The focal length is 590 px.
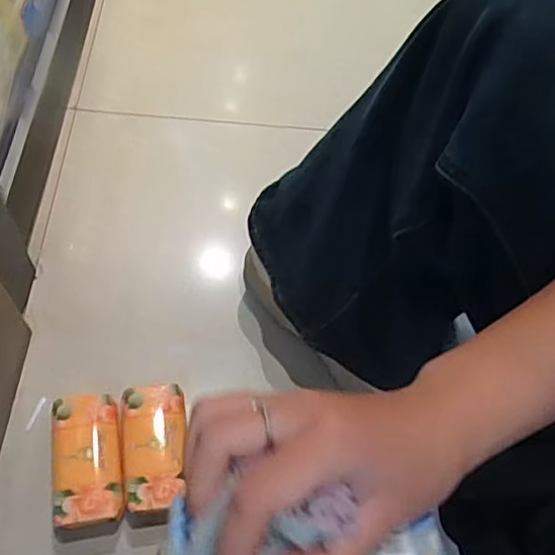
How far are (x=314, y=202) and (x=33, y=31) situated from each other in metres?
0.451

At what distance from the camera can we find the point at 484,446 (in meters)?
0.291

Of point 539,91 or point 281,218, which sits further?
point 281,218

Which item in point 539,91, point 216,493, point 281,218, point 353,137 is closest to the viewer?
point 216,493

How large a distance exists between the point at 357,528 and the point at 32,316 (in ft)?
1.942

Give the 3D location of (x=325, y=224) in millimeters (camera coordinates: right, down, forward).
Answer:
(42, -50, 548)

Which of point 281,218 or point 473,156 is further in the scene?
point 281,218

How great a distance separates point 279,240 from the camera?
0.616 m

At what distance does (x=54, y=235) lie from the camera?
0.762m

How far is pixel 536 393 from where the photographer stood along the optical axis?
0.980 ft

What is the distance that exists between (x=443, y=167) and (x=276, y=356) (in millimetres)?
417

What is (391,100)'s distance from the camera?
17.17 inches

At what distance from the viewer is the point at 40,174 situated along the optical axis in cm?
92.7

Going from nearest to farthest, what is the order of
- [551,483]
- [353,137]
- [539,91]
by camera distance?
[539,91], [551,483], [353,137]

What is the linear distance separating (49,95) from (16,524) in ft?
1.939

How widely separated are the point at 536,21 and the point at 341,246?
0.254 meters

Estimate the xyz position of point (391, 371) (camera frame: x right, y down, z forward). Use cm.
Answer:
(11.0, 8.9, 60.5)

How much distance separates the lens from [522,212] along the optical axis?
0.384 m

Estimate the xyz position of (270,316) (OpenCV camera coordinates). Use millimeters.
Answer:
(-11, 48, 769)

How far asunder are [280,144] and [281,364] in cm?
36.4

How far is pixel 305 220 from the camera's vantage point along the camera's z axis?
56.9 cm

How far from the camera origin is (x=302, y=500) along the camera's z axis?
24.2 centimetres

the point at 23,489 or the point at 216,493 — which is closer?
the point at 216,493
